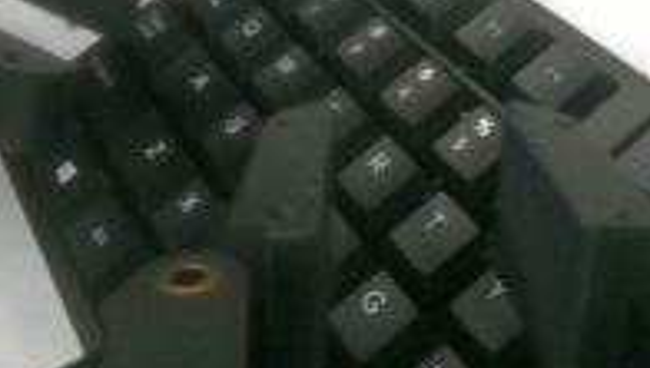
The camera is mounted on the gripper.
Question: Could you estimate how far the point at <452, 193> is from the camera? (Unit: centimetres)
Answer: About 14.8 centimetres from the camera.

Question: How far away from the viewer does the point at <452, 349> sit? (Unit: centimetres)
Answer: About 13.4 centimetres from the camera.

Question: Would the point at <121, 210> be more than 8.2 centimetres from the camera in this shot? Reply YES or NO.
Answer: YES

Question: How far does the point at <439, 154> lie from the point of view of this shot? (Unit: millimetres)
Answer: Looks like 148 millimetres.

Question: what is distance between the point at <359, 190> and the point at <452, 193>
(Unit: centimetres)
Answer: Roughly 1.9 centimetres in a straight line.

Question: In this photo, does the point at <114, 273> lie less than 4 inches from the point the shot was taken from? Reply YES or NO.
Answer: NO

